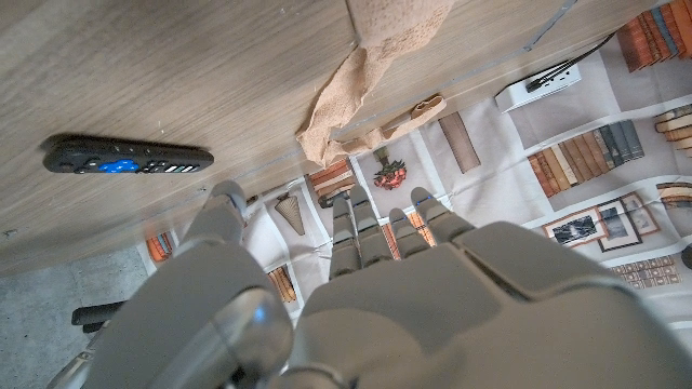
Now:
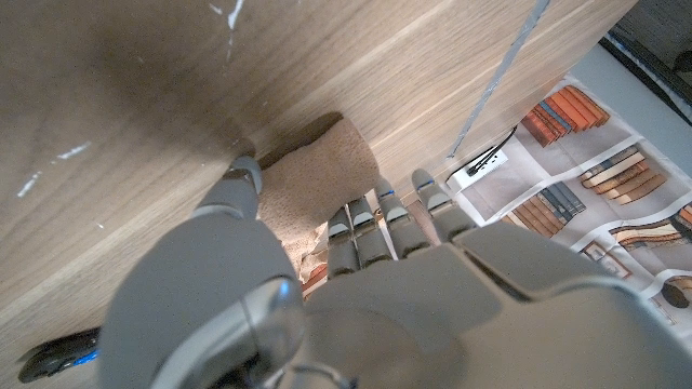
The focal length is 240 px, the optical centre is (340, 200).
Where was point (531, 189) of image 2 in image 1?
[589, 124]
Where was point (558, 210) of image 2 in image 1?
[610, 152]
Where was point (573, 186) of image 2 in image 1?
[642, 127]
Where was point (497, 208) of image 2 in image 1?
[543, 137]
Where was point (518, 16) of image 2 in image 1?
out of view
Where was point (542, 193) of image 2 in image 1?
[600, 131]
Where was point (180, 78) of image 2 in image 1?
out of view
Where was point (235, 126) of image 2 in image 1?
out of view
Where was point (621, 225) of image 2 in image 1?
[674, 180]
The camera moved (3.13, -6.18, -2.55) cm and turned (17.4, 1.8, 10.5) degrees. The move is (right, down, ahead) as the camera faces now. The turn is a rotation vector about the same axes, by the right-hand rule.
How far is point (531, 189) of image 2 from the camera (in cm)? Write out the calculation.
Match in image 1: (589, 124)
Lens distortion: small, but non-square pixels can throw off triangulation
Depth ≈ 66.0 cm
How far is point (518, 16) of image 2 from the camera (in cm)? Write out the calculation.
Match in image 1: out of view, so can't triangulate
Depth ≈ 17.8 cm
